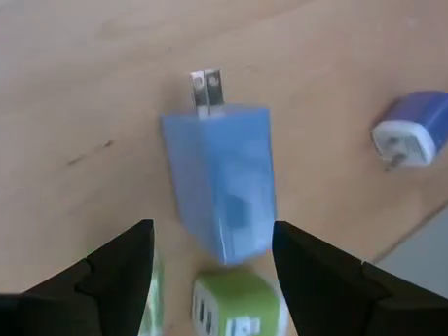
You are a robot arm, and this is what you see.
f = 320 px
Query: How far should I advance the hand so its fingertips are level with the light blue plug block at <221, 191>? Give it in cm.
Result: 1.3 cm in the pointing direction.
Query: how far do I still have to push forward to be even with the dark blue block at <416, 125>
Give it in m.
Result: Approximately 0.077 m.
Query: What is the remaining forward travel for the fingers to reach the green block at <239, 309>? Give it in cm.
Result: Around 2.8 cm forward.
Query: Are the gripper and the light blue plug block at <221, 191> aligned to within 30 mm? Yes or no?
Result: yes
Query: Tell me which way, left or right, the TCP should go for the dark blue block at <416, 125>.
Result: I'd say right.
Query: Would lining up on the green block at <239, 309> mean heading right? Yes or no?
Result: yes
